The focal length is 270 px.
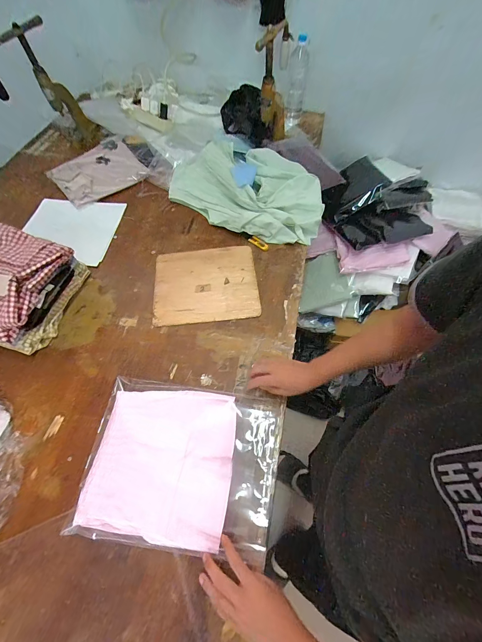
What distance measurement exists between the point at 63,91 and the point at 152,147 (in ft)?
1.15

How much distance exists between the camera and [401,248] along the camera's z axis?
3.644ft

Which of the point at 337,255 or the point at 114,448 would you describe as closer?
the point at 114,448

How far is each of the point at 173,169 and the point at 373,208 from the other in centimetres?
80.2

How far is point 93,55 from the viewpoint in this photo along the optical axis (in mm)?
1177

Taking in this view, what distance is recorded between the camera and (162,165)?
97.1cm

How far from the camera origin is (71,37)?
1.13 meters

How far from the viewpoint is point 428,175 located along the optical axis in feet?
4.02

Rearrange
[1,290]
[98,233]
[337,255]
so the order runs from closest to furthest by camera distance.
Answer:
[1,290], [98,233], [337,255]

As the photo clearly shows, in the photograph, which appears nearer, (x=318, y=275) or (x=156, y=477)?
(x=156, y=477)

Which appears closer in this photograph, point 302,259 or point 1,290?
point 1,290

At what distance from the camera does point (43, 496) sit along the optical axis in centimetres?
53.7

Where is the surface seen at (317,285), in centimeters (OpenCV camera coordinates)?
(33.0, -15.2, 116.9)

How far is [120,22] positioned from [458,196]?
159.5 cm

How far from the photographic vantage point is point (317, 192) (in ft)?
2.77

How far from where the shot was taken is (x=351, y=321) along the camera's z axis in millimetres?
1238

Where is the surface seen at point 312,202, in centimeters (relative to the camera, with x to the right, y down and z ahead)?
(22.4, -37.0, 84.4)

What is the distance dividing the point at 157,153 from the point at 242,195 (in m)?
0.41

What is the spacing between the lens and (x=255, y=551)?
47.0 cm

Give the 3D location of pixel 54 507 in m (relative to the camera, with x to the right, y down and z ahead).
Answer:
(-0.368, 0.369, 0.536)

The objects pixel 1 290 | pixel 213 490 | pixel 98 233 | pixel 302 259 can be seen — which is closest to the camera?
pixel 213 490

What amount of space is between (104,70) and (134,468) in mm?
1619

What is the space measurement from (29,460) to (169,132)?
1.18 meters
